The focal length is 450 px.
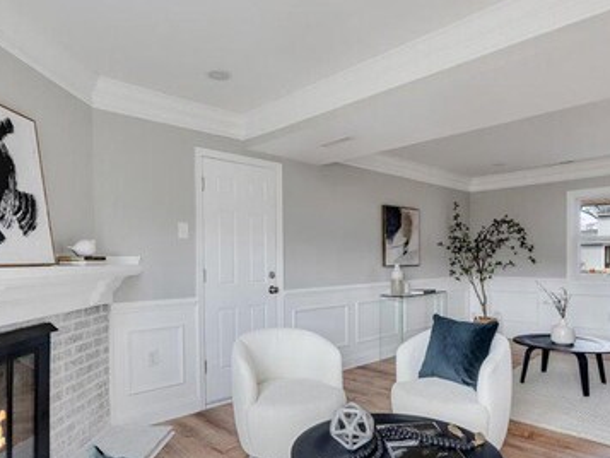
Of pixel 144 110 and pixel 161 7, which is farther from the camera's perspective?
pixel 144 110

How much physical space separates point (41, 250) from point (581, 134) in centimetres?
448

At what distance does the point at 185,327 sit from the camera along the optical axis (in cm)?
345

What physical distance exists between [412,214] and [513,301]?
6.91 feet

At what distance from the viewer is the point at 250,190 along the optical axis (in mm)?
3940

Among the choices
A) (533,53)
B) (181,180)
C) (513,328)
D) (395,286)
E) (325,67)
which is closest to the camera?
(533,53)

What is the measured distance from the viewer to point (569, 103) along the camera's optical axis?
2.78 metres

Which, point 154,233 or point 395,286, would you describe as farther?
point 395,286

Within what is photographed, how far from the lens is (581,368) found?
3575 millimetres

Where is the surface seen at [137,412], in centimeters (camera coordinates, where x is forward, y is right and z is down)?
(314, -120, 132)

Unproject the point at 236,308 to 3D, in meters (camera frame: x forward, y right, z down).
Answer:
(3.78, -0.58, 0.69)

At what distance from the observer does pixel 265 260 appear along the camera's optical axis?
4011 mm

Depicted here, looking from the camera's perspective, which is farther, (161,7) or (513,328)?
(513,328)

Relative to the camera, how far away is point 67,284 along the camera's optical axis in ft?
7.63

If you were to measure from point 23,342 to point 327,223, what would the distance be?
2970 millimetres

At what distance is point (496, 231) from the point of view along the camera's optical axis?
570 cm

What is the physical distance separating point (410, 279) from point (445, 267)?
0.85 m

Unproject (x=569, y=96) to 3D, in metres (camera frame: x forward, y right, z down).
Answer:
(2.68, 1.59, -0.78)

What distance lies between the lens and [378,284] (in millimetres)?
5093

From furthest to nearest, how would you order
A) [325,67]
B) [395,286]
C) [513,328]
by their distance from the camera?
1. [513,328]
2. [395,286]
3. [325,67]

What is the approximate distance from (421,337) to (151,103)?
8.42 ft

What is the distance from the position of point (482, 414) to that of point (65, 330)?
2.41 metres

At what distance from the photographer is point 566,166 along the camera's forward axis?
566 centimetres
